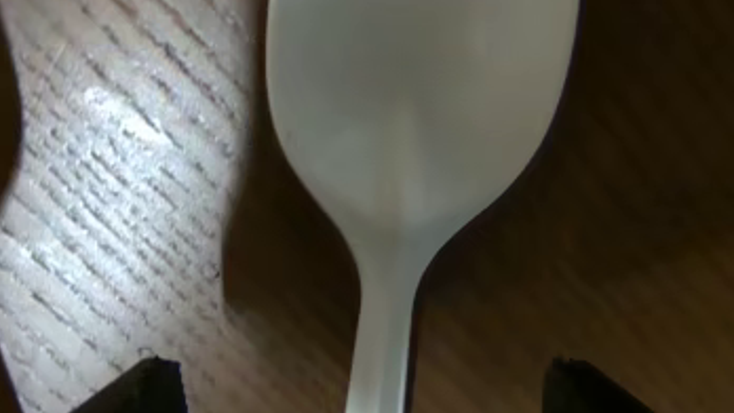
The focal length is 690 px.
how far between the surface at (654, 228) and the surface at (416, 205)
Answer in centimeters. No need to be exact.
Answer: around 4 centimeters
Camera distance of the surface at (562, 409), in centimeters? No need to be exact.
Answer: around 9 centimeters
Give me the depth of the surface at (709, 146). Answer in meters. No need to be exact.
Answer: around 0.10 meters
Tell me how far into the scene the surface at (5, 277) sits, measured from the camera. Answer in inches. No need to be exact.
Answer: around 4 inches
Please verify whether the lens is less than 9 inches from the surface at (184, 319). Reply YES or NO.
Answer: YES
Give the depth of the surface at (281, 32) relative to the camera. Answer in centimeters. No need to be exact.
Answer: around 9 centimeters
